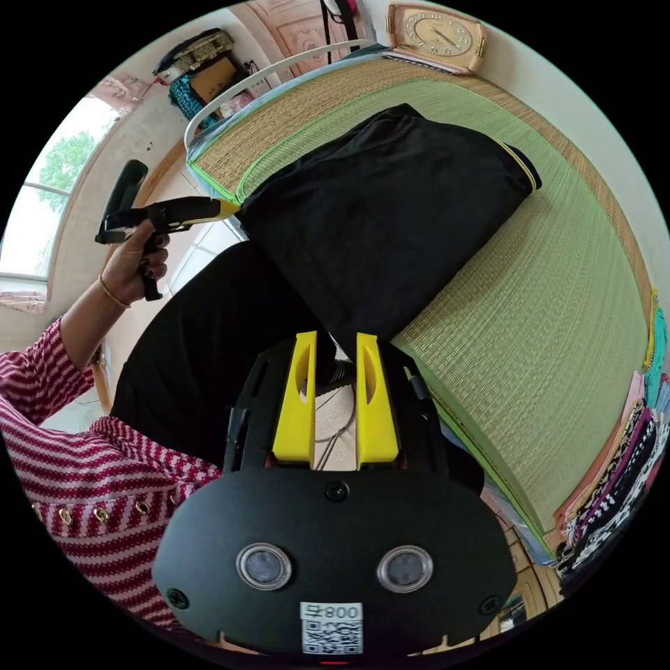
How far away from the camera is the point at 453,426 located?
0.338 meters

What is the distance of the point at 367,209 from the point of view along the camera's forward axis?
35.7cm

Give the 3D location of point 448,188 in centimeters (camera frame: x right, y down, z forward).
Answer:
(24.8, -34.7, 32.8)

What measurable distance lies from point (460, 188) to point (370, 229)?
25.6cm

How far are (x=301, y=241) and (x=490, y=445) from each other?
60.0cm

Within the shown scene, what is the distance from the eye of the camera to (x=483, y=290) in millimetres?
344

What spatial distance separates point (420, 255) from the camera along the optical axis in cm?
33.8

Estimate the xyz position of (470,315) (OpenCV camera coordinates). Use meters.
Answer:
(0.266, -0.051, 0.348)

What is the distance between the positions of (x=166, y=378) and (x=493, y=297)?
69.9cm

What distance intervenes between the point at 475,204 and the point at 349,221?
29.2 centimetres

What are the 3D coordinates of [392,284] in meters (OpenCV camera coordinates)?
(0.099, -0.105, 0.348)

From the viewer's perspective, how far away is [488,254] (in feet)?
1.115

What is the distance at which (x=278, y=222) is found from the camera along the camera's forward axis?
390 mm

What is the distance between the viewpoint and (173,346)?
319 mm

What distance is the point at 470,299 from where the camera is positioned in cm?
34.9

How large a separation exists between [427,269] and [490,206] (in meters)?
0.248

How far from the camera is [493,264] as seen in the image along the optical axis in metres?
0.339

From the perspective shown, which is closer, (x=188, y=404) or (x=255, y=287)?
(x=188, y=404)

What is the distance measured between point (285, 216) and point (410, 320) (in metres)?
0.354
